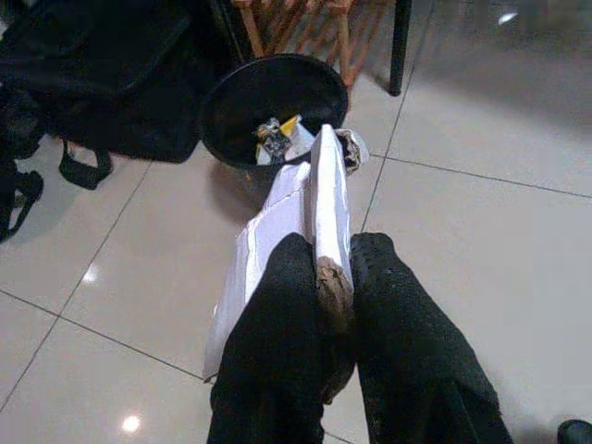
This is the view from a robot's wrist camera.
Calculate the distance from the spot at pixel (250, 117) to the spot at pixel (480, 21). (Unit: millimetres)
690 mm

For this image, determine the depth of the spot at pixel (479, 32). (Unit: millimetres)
973 mm

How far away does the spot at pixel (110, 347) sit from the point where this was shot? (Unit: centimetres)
75.8 cm

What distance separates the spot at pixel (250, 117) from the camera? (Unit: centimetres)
76.3 cm

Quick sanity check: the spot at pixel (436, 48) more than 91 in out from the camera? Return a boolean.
false

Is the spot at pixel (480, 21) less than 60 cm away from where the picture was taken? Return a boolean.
false

